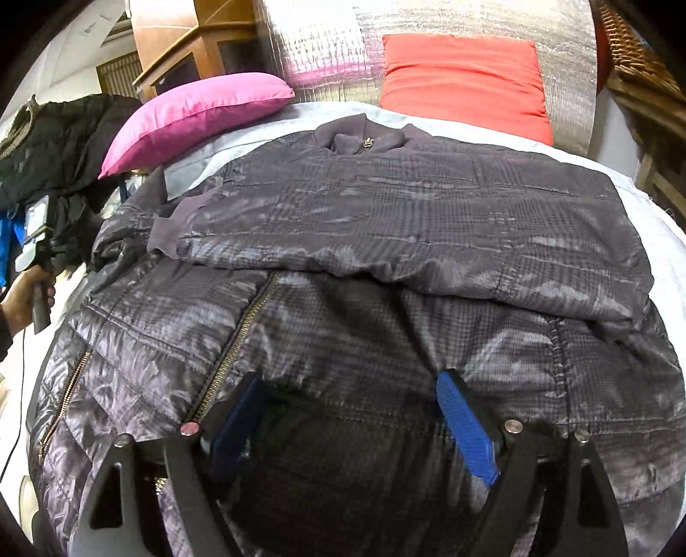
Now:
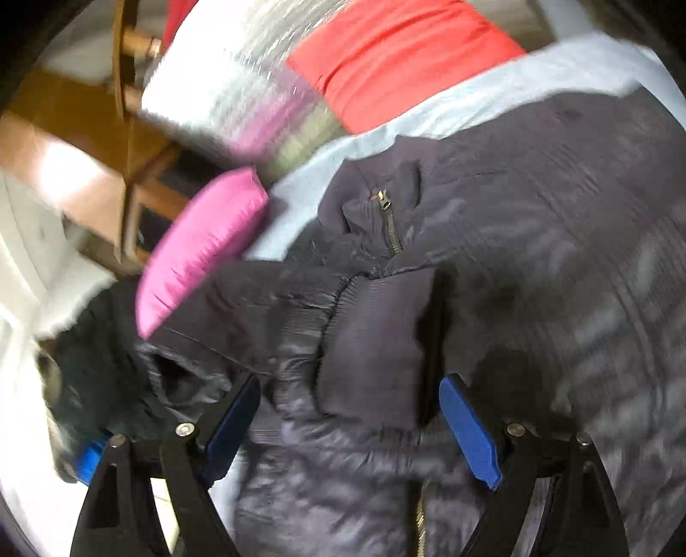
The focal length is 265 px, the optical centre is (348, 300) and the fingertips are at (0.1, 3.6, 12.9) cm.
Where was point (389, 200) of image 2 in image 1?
[371, 144]
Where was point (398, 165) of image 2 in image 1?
[394, 133]
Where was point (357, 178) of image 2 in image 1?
[360, 127]
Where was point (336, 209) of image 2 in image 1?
[331, 132]
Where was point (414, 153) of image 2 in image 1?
[411, 135]
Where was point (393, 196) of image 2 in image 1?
[376, 143]
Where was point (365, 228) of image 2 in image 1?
[341, 150]
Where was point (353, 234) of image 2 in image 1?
[330, 149]
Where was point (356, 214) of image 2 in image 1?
[342, 141]
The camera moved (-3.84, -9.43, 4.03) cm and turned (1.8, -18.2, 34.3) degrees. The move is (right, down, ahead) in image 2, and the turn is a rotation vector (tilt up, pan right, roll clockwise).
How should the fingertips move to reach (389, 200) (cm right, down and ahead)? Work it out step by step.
In image 1: (371, 144)
Lens distortion: too large to triangulate
Depth ≈ 24.0 cm
Right of the camera ≈ 3.9 cm
Down from the camera ≈ -9.7 cm
From the fingertips = (right, down, depth) − fingertips = (3.9, -9.7, 24.0) − (0.1, 3.6, 12.9) = (3.8, -13.3, 11.1) cm
Would closing now pinch that exact spot? no
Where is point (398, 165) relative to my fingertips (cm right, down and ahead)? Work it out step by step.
In image 1: (394, 133)
Lens distortion: too large to triangulate
Depth ≈ 26.5 cm
Right of the camera ≈ 5.6 cm
Down from the camera ≈ -15.2 cm
From the fingertips = (right, down, depth) − fingertips = (5.6, -15.2, 26.5) − (0.1, 3.6, 12.9) = (5.5, -18.8, 13.6) cm
Would closing now pinch that exact spot? no
